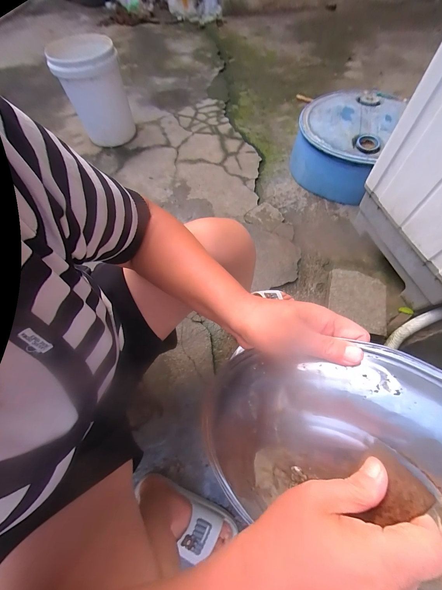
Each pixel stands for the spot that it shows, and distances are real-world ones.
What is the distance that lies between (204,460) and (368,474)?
2.004ft

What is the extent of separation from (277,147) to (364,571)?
5.055 ft

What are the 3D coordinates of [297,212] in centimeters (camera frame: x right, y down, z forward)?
(36.1, -38.7, 109.7)

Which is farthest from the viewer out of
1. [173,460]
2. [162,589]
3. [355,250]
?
[355,250]

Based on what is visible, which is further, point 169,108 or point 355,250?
point 169,108

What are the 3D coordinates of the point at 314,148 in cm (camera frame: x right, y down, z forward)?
(41.2, -64.7, 103.2)

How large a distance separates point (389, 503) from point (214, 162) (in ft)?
4.638

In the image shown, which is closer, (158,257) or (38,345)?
(38,345)

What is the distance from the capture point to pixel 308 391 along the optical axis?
23.2cm

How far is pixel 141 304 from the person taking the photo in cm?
43.5

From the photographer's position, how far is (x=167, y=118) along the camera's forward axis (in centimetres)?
137.1

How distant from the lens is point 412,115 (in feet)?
2.123

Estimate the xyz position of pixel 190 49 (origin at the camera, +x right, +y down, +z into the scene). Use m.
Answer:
(-0.221, -1.762, 1.671)

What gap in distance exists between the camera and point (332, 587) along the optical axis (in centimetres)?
14.5

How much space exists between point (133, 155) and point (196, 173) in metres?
0.358

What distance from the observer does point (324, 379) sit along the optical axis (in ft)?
0.736

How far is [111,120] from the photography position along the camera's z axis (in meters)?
1.140

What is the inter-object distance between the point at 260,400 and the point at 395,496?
0.412ft

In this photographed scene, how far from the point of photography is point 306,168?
1131mm

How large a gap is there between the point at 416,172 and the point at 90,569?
1072mm

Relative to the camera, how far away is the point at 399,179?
28.82 inches

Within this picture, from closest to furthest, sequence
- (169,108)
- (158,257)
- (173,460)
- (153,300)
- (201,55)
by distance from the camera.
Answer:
(158,257), (153,300), (173,460), (169,108), (201,55)

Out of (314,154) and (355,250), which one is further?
(314,154)
